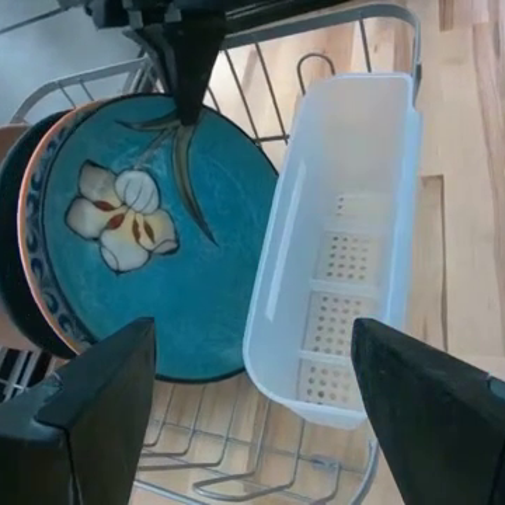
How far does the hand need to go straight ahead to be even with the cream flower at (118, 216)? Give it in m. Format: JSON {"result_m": 0.216}
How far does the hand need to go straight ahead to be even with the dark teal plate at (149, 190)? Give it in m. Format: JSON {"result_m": 0.238}
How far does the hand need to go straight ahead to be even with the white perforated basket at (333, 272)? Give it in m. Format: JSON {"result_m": 0.224}
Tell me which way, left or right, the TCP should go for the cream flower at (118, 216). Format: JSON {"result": "left"}
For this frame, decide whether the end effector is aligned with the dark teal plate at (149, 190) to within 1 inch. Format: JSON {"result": false}
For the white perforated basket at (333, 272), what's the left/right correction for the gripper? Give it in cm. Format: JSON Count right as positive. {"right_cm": 7.9}
